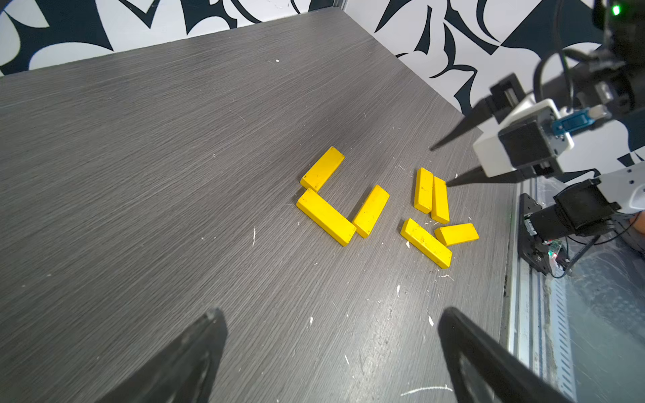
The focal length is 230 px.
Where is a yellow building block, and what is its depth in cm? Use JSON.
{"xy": [413, 232], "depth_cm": 36.2}
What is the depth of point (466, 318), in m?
0.087
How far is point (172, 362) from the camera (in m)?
0.065
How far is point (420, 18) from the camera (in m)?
0.666
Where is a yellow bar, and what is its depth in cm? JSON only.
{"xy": [424, 177], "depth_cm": 44.2}
